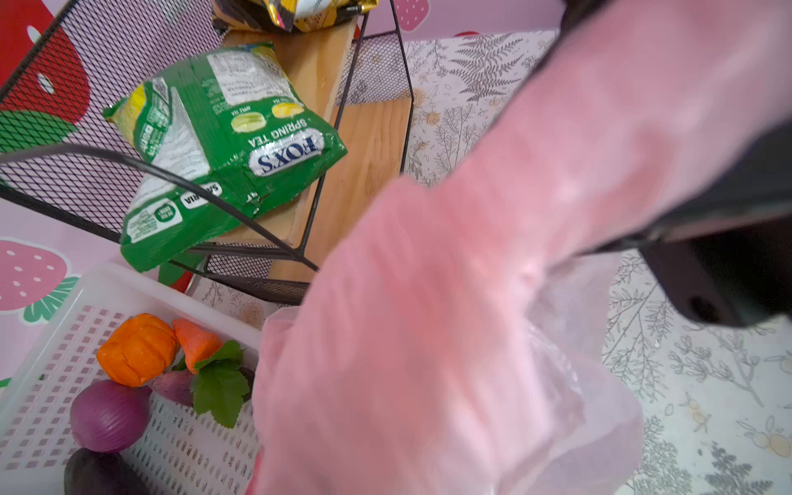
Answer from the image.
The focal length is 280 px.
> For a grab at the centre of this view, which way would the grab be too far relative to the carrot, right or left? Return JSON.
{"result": "right"}
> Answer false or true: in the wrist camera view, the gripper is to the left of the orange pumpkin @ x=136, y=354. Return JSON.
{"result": "false"}
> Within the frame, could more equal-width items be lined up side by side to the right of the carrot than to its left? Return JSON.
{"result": "yes"}
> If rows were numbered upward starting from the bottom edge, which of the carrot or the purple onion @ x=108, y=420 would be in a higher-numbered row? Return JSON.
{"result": "the carrot"}
